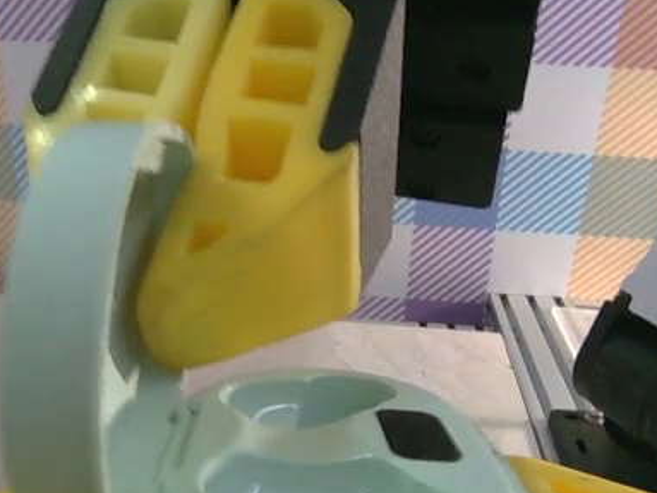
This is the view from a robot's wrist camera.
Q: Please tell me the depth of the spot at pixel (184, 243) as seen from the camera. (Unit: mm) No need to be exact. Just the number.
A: 84
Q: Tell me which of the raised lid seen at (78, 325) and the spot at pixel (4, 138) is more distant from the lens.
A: spot at pixel (4, 138)
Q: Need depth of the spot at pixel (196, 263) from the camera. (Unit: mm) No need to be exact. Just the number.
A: 84
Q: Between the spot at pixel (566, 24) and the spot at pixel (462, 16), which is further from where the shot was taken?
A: spot at pixel (566, 24)
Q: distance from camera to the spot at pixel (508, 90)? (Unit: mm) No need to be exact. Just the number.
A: 142
